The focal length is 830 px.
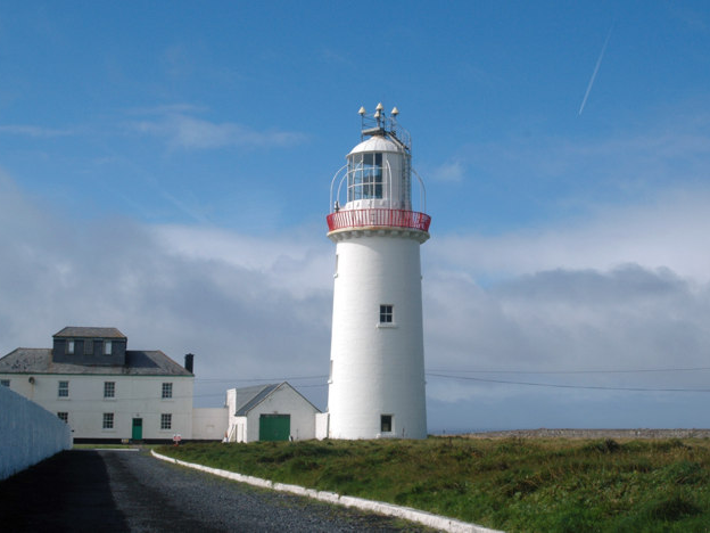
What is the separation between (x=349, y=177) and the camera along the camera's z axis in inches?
1344

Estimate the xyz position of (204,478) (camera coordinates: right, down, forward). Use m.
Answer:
(-3.92, 5.51, 21.60)

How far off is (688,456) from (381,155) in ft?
72.5

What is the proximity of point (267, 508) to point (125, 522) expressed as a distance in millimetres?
2949

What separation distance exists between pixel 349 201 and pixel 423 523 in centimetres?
2272

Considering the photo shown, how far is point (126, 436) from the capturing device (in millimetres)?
58434

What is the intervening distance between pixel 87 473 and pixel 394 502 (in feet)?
44.8

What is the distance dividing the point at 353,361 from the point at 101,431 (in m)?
33.1

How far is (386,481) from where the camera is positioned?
15.7 meters

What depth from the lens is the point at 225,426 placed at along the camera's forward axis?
192 ft

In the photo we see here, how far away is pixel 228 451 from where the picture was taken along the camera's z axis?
95.1 ft

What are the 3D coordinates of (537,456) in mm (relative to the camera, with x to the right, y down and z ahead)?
(3339, 3462, 15162)

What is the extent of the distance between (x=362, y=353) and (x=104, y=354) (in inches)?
1355

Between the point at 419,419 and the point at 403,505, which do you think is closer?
the point at 403,505

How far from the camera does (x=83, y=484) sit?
19.9 meters

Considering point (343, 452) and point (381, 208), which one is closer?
point (343, 452)

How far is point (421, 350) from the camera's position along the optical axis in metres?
32.2

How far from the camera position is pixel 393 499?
14.2 meters

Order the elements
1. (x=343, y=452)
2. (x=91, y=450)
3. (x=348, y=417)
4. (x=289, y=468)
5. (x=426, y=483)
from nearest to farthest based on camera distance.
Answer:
(x=426, y=483), (x=289, y=468), (x=343, y=452), (x=348, y=417), (x=91, y=450)

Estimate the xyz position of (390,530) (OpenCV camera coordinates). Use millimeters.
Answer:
(500, 3672, 11576)

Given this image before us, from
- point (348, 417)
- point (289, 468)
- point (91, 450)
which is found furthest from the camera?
point (91, 450)

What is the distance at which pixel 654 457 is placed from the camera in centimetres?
1331
